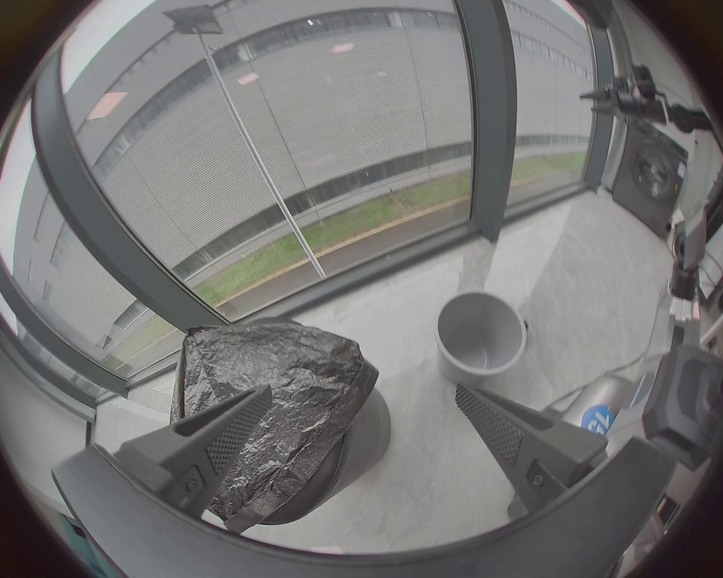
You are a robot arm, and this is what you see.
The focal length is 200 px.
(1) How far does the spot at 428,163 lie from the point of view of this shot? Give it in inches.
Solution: About 26.8 inches.
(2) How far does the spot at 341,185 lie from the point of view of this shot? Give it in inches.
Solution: About 25.8 inches.
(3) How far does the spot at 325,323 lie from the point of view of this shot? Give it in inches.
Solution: About 32.6 inches.
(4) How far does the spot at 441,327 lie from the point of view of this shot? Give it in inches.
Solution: About 18.9 inches.
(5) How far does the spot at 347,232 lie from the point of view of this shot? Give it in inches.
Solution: About 31.5 inches.
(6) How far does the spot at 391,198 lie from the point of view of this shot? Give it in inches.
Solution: About 29.4 inches.
